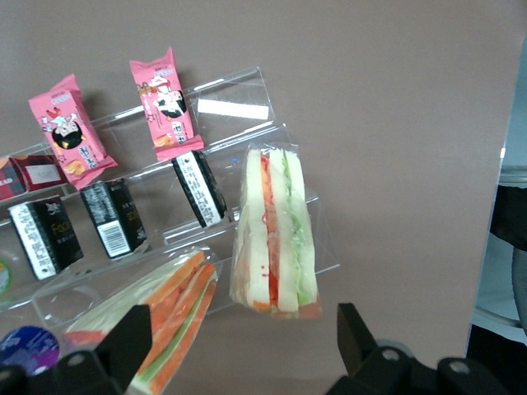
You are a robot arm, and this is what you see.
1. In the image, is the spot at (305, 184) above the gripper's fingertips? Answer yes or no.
yes
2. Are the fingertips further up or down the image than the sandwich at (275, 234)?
down
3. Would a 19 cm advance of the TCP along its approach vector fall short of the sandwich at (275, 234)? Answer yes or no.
no
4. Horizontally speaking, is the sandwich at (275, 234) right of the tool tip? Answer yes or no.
yes
